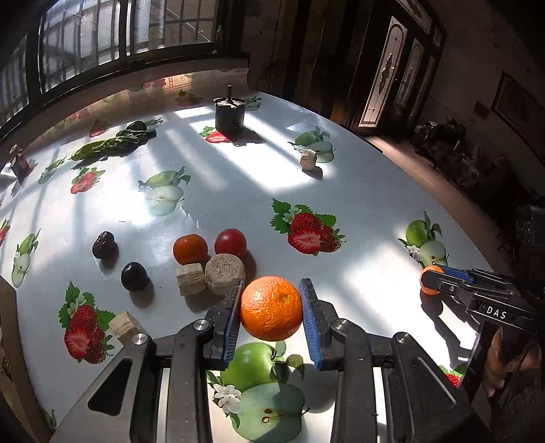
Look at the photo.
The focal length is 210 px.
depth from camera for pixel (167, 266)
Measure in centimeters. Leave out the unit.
17.9
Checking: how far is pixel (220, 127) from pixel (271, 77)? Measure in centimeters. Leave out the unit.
118.5
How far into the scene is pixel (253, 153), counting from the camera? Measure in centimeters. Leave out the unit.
32.0
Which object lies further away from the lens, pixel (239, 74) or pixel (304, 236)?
pixel (239, 74)
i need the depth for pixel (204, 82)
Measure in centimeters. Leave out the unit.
47.7
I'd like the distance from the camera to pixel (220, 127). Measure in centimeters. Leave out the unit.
36.0
